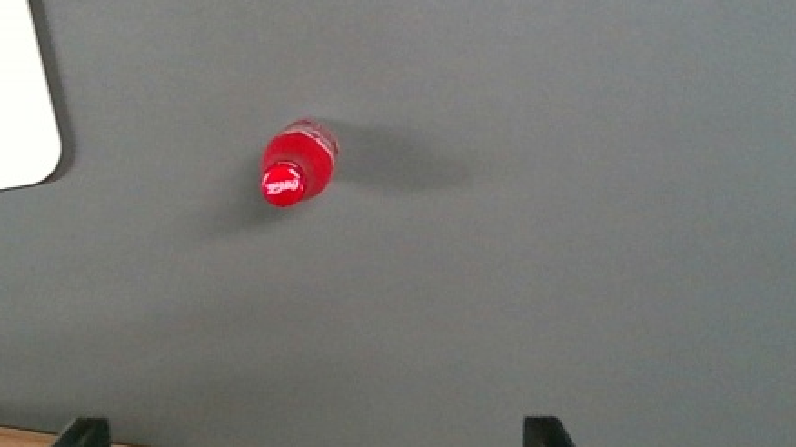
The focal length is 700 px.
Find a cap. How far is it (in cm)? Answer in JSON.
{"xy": [282, 180], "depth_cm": 43.3}
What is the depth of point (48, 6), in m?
0.585
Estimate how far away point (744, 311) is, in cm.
63.8
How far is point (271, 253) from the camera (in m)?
0.625
